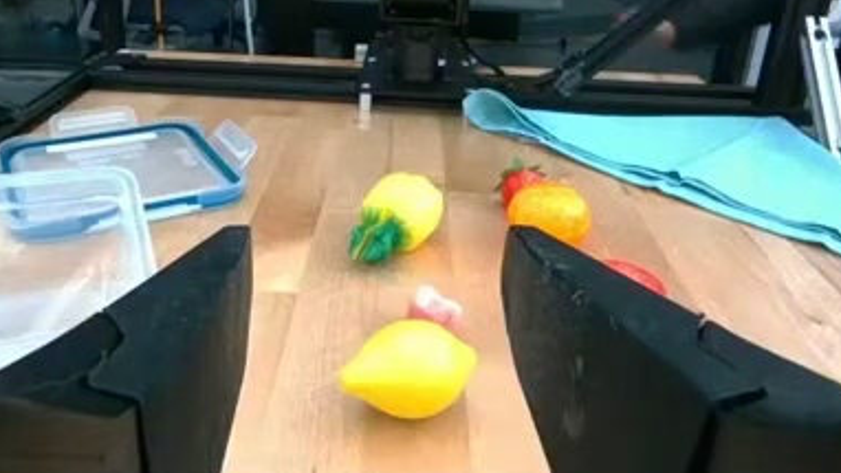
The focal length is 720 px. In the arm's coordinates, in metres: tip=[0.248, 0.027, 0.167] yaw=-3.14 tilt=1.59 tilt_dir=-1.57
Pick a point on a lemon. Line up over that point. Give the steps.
Lemon: at (406, 372)
Going straight down, the gripper lands: below the picture
Offset right in the picture ~ 0.031 m
Offset up in the picture ~ 0.167 m
Picture right, in the arm's axes = (cos(yaw), sin(yaw)) = (cos(-3.14), sin(-3.14)) = (-1.000, -0.002)
Picture up, in the arm's axes = (-sin(yaw), cos(yaw)) = (0.002, -1.000)
Move = offset right * picture right + offset up * picture up = 0.031 * (-1.000, -0.002) + 0.167 * (0.002, -1.000) = (-0.031, -0.167) m
Goal = tip + move = (0.248, 0.027) + (-0.031, -0.167) = (0.217, -0.140) m
Distance to move = sqrt((-0.031)**2 + (-0.167)**2) = 0.170 m
Lined up to begin with (within 0.02 m)? 0.170 >= 0.02, so no
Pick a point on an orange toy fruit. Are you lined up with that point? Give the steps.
Orange toy fruit: at (547, 207)
Going straight down, the gripper lands: below the picture
Offset right in the picture ~ 0.142 m
Offset up in the picture ~ 0.331 m
Picture right, in the arm's axes = (cos(yaw), sin(yaw)) = (cos(-3.14), sin(-3.14)) = (-1.000, -0.002)
Picture up, in the arm's axes = (-sin(yaw), cos(yaw)) = (0.002, -1.000)
Move = offset right * picture right + offset up * picture up = 0.142 * (-1.000, -0.002) + 0.331 * (0.002, -1.000) = (-0.141, -0.331) m
Goal = tip + move = (0.248, 0.027) + (-0.141, -0.331) = (0.107, -0.304) m
Distance to move = sqrt((-0.141)**2 + (-0.331)**2) = 0.360 m
Lined up (within 0.02 m)? 0.360 >= 0.02, so no
